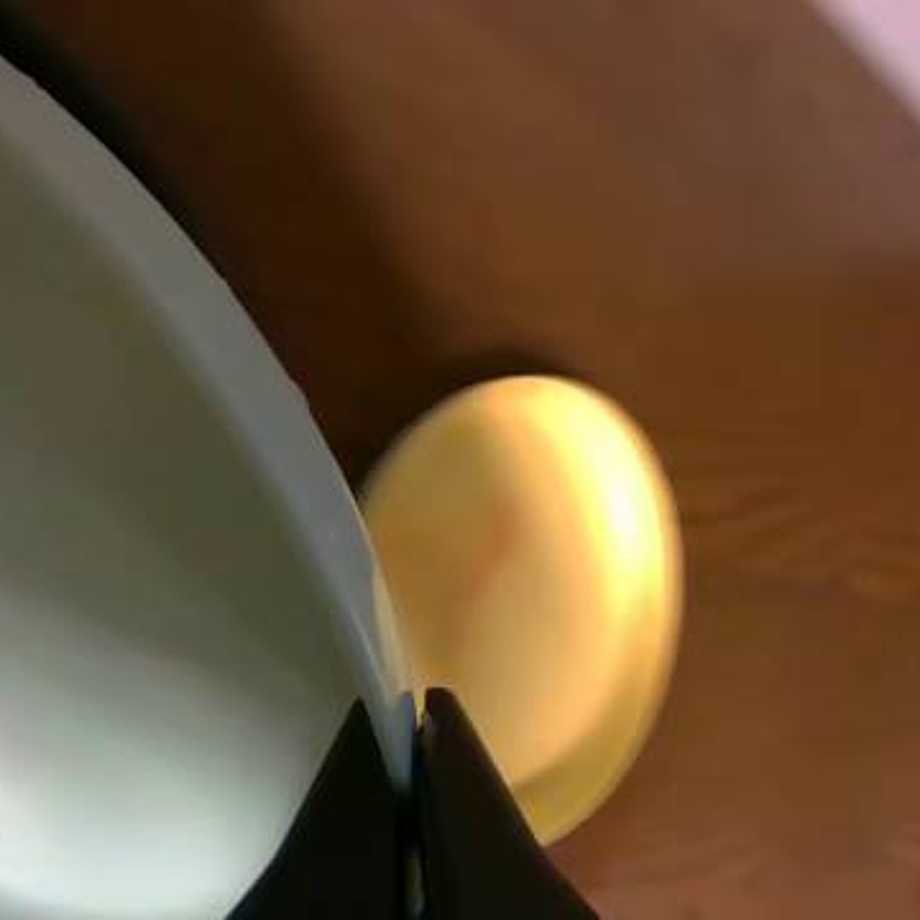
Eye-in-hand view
**Question:** Forward gap along the tool axis between gripper tips and the yellow plate at (520, 507) in meters? No need to be exact. Answer in JSON.
**Answer:** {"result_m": 0.22}

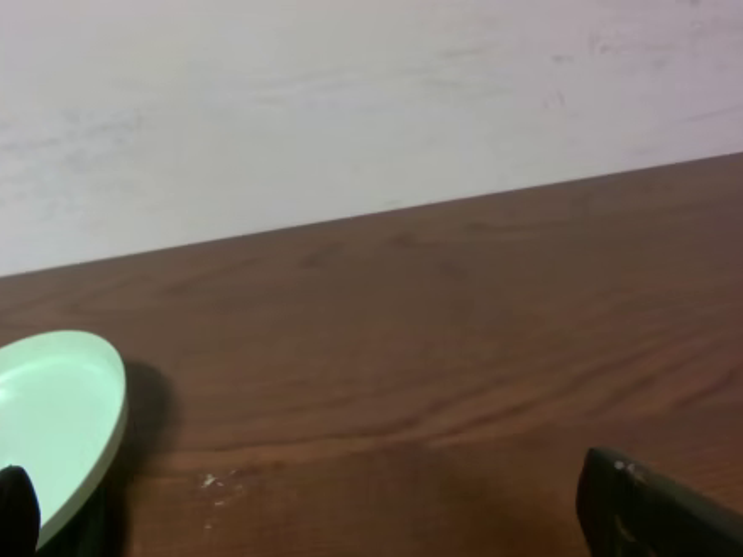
**Question:** Forward gap along the tool axis between gripper tips and the pale plate at (27, 408) in meters? No need to be exact. Answer in JSON.
**Answer:** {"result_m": 0.23}

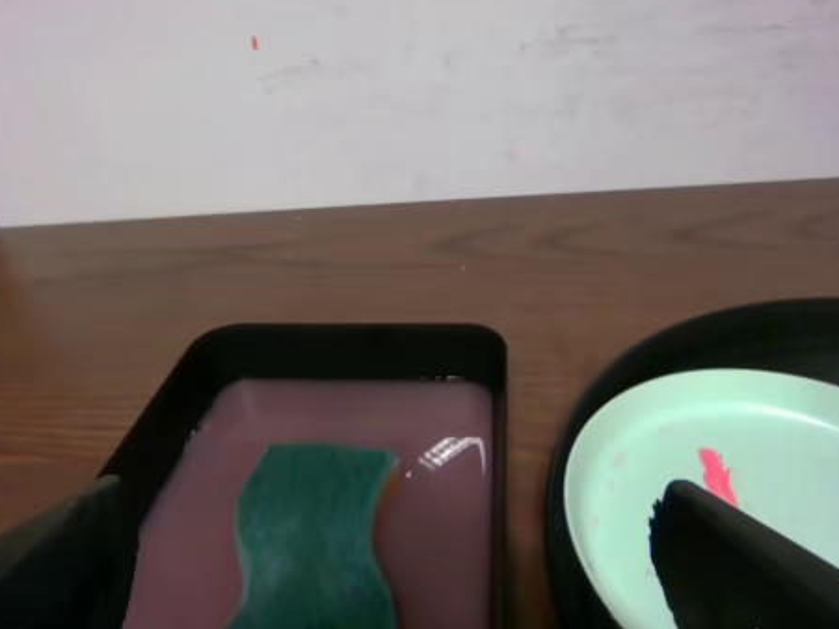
**Question:** Forward gap along the tool axis between gripper tips and the round black tray at (819, 339) in meters? No need to be exact. Answer in JSON.
**Answer:** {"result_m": 0.24}

